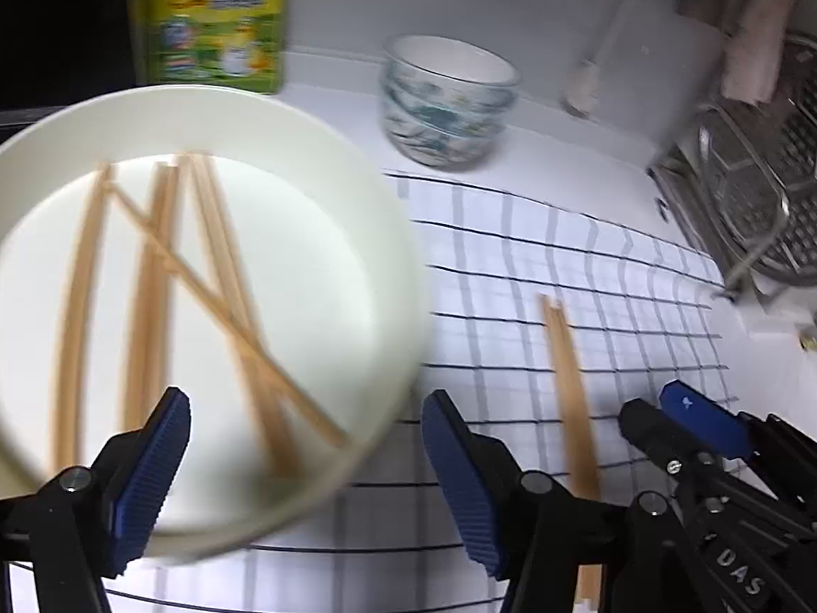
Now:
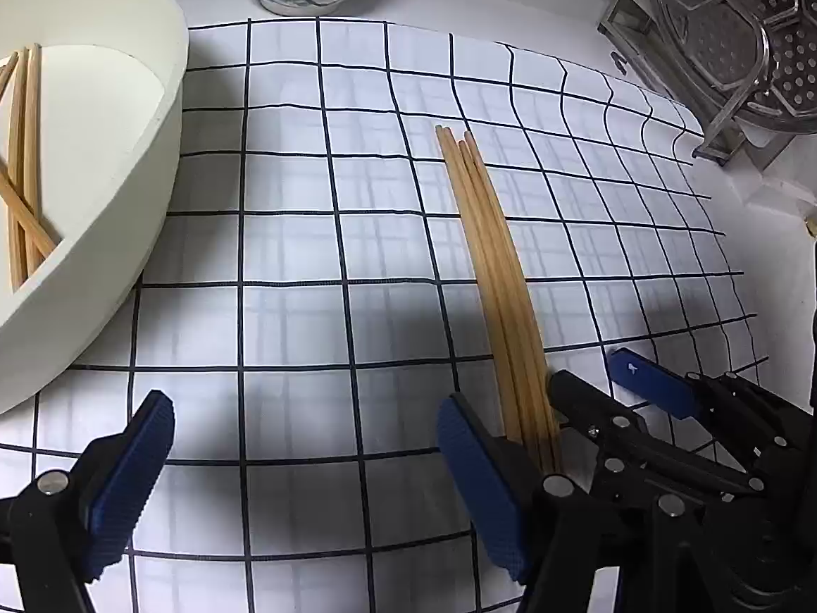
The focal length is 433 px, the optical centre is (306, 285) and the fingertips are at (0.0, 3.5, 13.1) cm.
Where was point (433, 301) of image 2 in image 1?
[531, 436]
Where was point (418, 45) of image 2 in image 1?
[528, 215]
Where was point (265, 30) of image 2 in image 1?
[416, 188]
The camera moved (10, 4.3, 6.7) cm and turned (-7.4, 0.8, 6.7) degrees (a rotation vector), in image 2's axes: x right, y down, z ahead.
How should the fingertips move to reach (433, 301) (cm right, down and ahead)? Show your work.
Same point in image 1: (531, 436)
Lens distortion: too large to triangulate
Depth by eye ≈ 19.9 cm
Right of the camera ≈ 6.0 cm
Down from the camera ≈ 0.7 cm
From the fingertips = (right, down, depth) − fingertips = (6.0, 0.7, 19.9) − (0.0, 3.5, 13.1) = (6.0, -2.8, 6.8) cm
Between the fingers? no
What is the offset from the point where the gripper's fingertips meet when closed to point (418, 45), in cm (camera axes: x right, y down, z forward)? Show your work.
Same point in image 1: (528, 215)
Lens distortion: too large to triangulate
Depth by eye ≈ 26.2 cm
Right of the camera ≈ 7.8 cm
Down from the camera ≈ -16.8 cm
From the fingertips = (right, down, depth) − fingertips = (7.8, -16.8, 26.2) − (0.0, 3.5, 13.1) = (7.8, -20.3, 13.1) cm
Between the fingers? no
